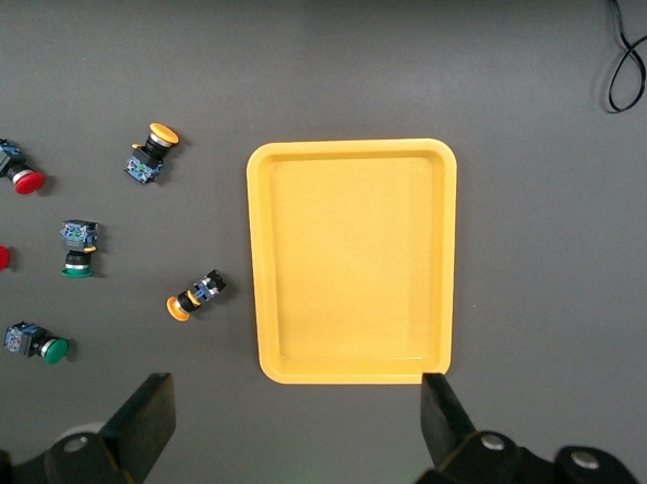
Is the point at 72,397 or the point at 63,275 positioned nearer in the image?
the point at 63,275

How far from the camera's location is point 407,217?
56.5 cm

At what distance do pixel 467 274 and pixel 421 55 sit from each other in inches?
11.55

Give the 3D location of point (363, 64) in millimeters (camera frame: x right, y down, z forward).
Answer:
(51, -225, 534)

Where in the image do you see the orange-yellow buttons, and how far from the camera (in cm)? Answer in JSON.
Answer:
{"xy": [151, 153], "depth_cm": 54.3}

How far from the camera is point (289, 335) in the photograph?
60.9 cm

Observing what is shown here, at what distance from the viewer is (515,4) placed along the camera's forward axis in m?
0.512

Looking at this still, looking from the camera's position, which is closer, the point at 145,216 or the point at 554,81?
the point at 554,81

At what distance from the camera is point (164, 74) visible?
549 millimetres

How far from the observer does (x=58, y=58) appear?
551 millimetres

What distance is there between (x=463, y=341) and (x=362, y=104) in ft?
1.168

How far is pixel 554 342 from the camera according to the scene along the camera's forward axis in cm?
59.4

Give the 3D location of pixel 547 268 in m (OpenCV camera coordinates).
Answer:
(0.303, 0.036, 0.574)

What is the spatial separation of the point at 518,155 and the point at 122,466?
55.9 cm

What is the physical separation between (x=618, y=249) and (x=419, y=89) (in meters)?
0.340

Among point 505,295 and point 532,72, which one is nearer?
point 532,72

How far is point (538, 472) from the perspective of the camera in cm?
10.1

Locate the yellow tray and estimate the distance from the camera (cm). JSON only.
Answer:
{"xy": [352, 258], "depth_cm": 58.0}

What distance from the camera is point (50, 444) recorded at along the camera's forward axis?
0.672m
